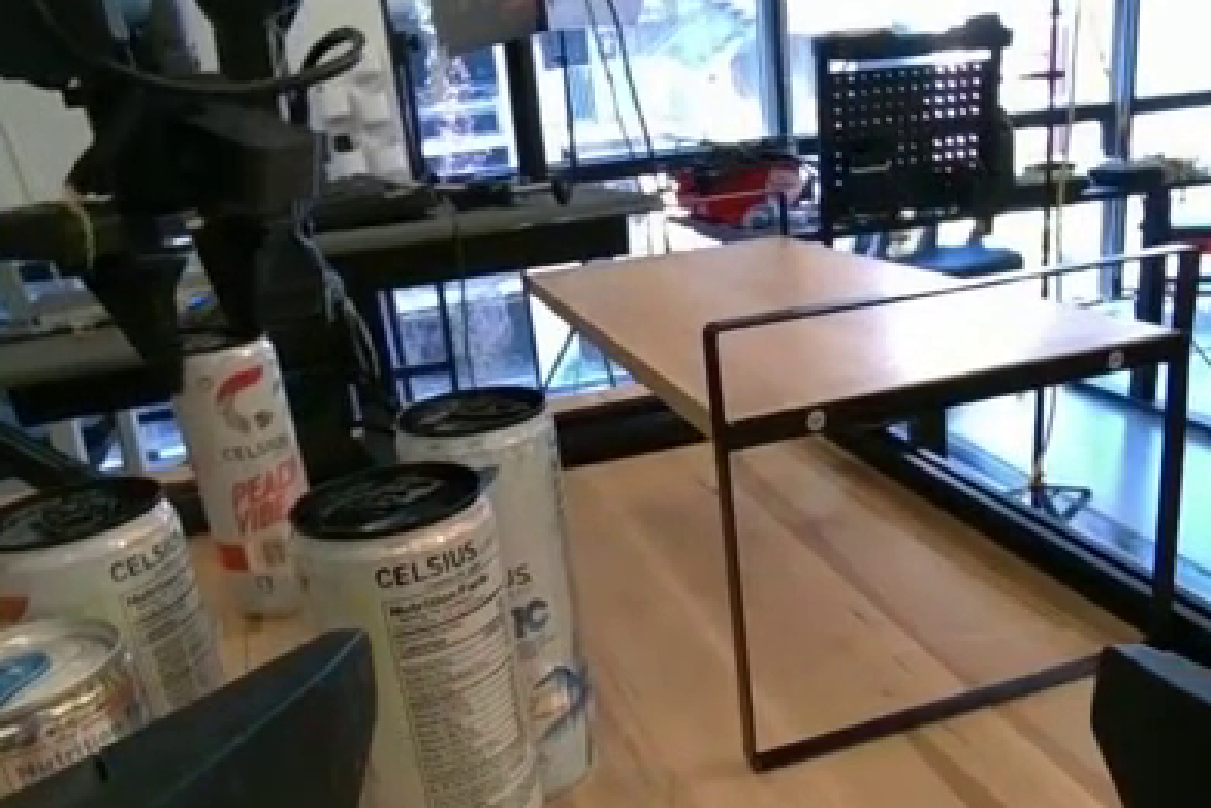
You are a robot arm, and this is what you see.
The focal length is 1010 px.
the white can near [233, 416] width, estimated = 5 centimetres
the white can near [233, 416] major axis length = 16 centimetres
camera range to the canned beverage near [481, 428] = 34 centimetres
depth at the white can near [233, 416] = 53 centimetres
